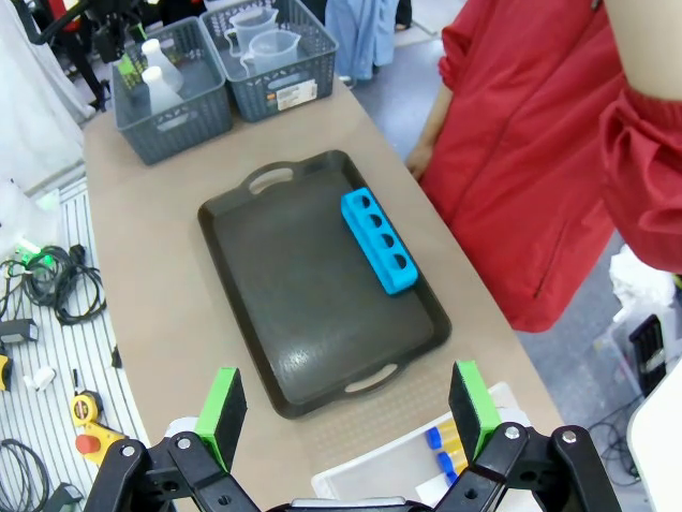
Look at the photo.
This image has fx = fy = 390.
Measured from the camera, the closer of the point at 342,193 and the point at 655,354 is the point at 342,193.
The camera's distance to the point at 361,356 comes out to 56.3 cm.
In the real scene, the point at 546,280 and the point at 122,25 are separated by 76.5 cm, point to point.
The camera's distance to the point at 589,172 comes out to 40.1 cm.
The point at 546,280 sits 54.1 cm from the camera.
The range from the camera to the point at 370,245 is 58.6 cm.
